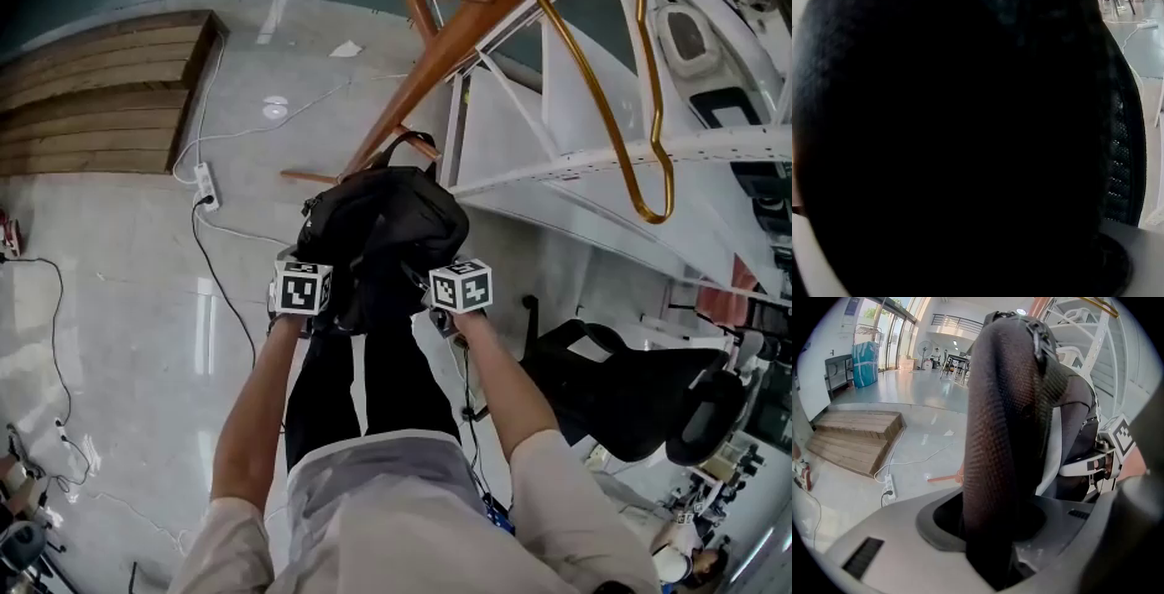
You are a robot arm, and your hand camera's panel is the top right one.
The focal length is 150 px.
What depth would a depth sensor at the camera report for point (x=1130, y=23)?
78 cm
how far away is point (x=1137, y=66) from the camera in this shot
47 cm
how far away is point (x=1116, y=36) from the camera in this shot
77 cm
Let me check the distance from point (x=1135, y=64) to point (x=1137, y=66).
3 cm
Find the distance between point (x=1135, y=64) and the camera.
48 cm
